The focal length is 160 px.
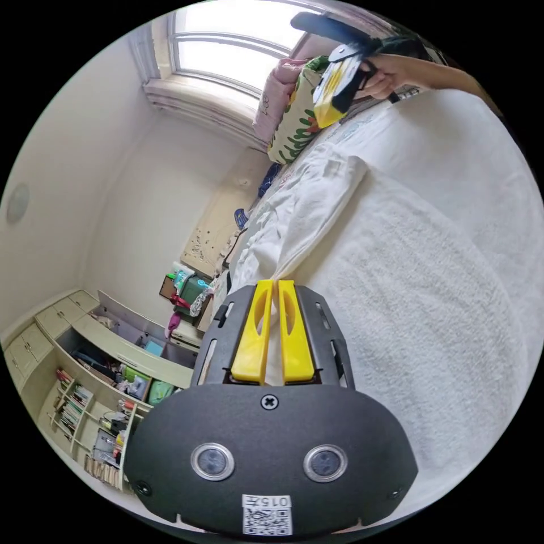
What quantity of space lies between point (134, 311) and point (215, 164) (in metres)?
3.071

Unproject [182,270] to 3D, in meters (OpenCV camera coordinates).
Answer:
(-1.580, -0.144, 2.442)

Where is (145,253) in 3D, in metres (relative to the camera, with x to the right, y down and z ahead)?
(-2.380, -0.469, 2.346)

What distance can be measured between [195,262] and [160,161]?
2.163 meters

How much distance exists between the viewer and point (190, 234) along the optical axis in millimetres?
2476

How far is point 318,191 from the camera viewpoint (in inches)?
10.40

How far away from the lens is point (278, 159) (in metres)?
1.456

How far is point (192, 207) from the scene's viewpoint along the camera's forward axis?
239.9 centimetres

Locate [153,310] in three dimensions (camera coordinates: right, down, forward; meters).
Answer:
(-2.333, 0.609, 2.510)

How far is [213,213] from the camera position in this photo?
2.479 m

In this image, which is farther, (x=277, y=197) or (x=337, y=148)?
(x=277, y=197)

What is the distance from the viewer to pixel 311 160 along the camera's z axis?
0.426m

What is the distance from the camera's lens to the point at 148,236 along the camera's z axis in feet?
7.584

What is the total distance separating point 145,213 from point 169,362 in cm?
273.4

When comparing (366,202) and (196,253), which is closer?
(366,202)

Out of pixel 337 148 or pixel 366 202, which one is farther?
pixel 337 148

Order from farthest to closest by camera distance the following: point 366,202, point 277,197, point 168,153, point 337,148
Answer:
point 168,153
point 277,197
point 337,148
point 366,202

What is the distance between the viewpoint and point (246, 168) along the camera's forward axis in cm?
242.6

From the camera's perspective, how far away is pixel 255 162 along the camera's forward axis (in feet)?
7.953

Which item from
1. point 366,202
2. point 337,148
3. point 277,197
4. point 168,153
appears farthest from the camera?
point 168,153

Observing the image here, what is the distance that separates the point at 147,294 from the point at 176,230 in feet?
4.425

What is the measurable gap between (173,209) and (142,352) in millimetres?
2576

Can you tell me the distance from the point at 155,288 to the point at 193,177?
2127 mm
